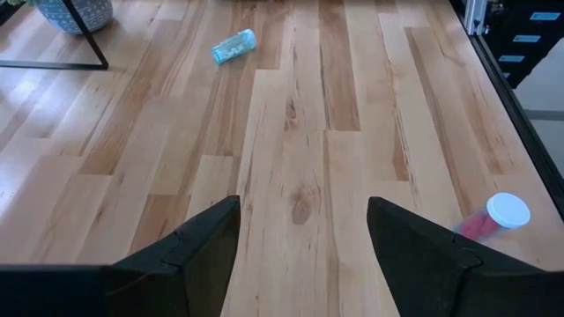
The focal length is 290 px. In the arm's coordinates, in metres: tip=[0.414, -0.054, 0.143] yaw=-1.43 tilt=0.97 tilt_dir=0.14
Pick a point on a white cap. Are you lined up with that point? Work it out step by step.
White cap: pixel (508, 210)
Where the gripper would land, going straight down: (298, 293)
Error right in the image ≈ 0.157 m
Error up in the image ≈ 0.044 m
Image right, in the arm's axes = (cos(yaw), sin(yaw)) = (cos(-1.43), sin(-1.43)) = (0.140, -0.990)
Image up, in the arm's axes = (-sin(yaw), cos(yaw)) = (0.990, 0.140)
Move = error right × image right + error up × image up = 0.157 × (0.140, -0.990) + 0.044 × (0.990, 0.140) = (0.066, -0.149) m
Target = tip + move = (0.414, -0.054) + (0.066, -0.149) = (0.480, -0.203) m
Length of the move = √(0.066² + (-0.149)²) = 0.163 m
Lined up (within 0.02 m)? 0.163 ≥ 0.02, so no
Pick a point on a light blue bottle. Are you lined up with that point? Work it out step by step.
Light blue bottle: pixel (240, 43)
Where the gripper would land, going straight down: (298, 293)
Error right in the image ≈ -0.072 m
Error up in the image ≈ 0.318 m
Image right, in the arm's axes = (cos(yaw), sin(yaw)) = (cos(-1.43), sin(-1.43)) = (0.140, -0.990)
Image up, in the arm's axes = (-sin(yaw), cos(yaw)) = (0.990, 0.140)
Move = error right × image right + error up × image up = -0.072 × (0.140, -0.990) + 0.318 × (0.990, 0.140) = (0.305, 0.116) m
Target = tip + move = (0.414, -0.054) + (0.305, 0.116) = (0.719, 0.062) m
Length of the move = √(0.305² + 0.116²) = 0.326 m
Lined up (within 0.02 m)? 0.326 ≥ 0.02, so no
